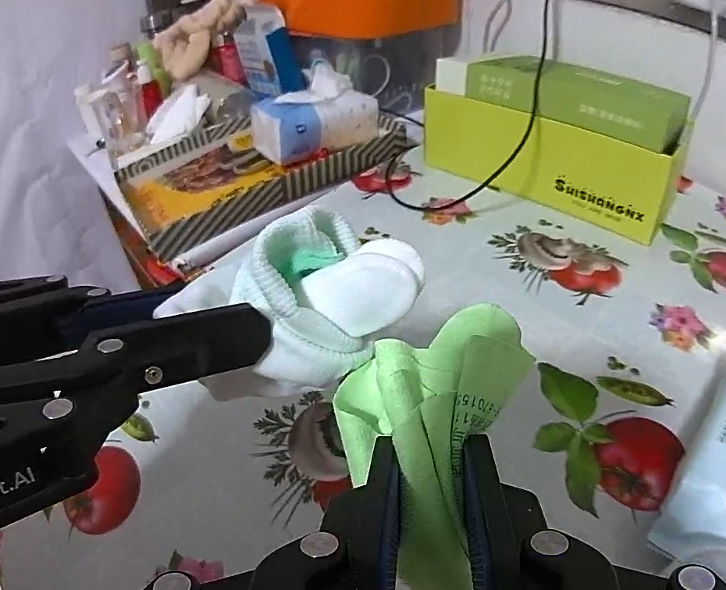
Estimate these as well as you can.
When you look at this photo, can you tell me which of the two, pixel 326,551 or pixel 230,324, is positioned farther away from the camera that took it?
Pixel 230,324 is deeper.
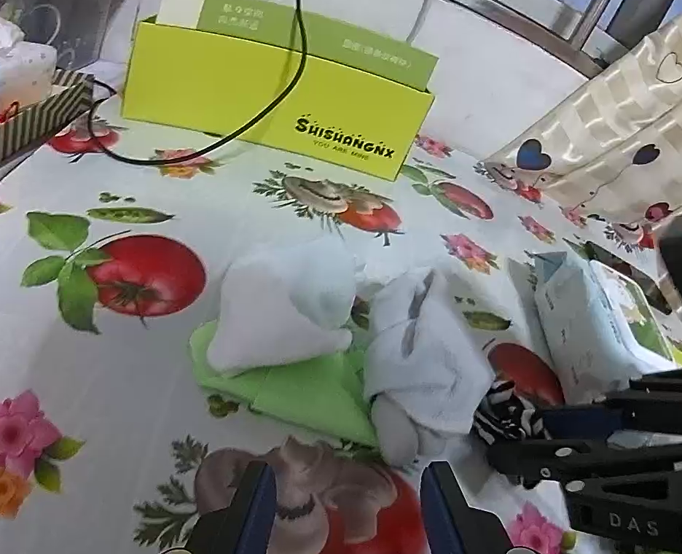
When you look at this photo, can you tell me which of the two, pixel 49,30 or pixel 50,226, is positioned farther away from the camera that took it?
Pixel 49,30 is deeper.
